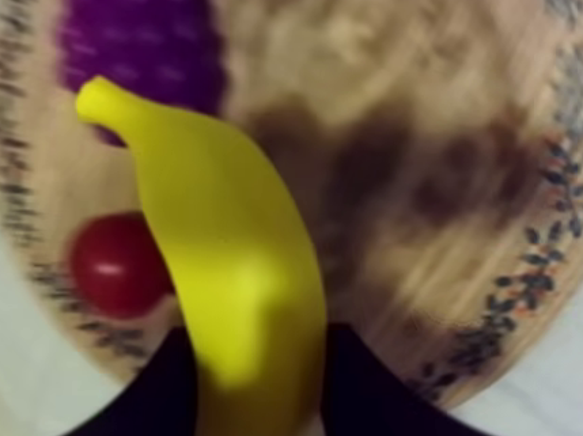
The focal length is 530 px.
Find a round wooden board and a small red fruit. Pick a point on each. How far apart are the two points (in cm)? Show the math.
Round wooden board: pixel (424, 97), depth: about 22.2 cm
Small red fruit: pixel (120, 273), depth: about 22.9 cm
Difference across the image: about 15.8 cm
Depth difference = 22.9 - 22.2 = 0.7 cm
Straight-line distance = sqrt(difference across the image^2 + depth difference^2) = sqrt(15.8^2 + 0.7^2) = 15.8 cm
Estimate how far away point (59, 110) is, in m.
0.265
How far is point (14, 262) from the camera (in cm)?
30.3
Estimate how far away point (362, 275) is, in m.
0.245
